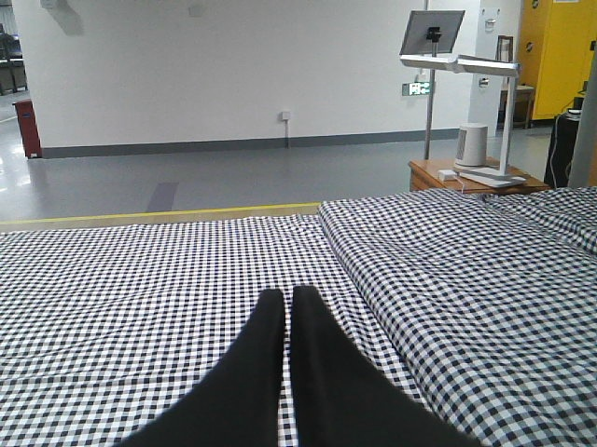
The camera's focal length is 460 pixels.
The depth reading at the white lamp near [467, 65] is 153.8 centimetres.
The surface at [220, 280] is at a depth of 109.9 centimetres.
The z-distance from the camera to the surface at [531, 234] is 110.0 centimetres.
